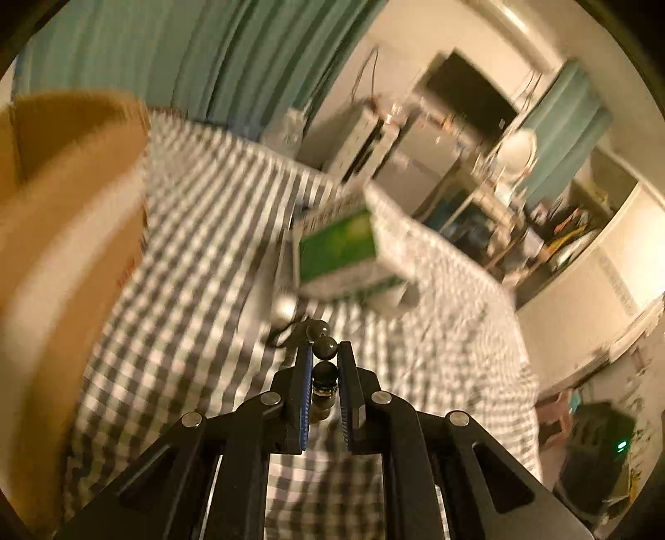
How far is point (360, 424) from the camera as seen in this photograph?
68mm

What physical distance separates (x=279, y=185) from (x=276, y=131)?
3.810 ft

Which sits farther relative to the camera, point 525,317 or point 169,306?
point 525,317

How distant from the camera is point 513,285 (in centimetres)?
134.1

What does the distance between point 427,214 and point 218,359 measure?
2071 millimetres

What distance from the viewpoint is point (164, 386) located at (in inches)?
5.82

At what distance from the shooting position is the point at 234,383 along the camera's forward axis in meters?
0.175

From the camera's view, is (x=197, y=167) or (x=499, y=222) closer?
(x=197, y=167)

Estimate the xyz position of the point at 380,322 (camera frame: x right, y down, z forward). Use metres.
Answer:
(0.064, 0.043, 0.283)

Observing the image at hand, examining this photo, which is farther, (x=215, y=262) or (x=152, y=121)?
(x=152, y=121)

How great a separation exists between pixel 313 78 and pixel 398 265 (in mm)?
1882

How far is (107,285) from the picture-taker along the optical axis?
116mm

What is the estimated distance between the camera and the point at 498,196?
4.862 ft

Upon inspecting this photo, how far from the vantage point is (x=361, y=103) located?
1385 millimetres

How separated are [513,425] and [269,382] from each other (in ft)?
1.255

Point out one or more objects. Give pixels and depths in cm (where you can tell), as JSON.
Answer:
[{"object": "brown cardboard box", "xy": [62, 208]}, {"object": "checked tablecloth", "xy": [200, 233], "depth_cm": 23.5}]

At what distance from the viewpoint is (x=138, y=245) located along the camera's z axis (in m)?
0.153

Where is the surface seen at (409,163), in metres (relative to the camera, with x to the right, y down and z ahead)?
(0.547, -0.765, 1.432)
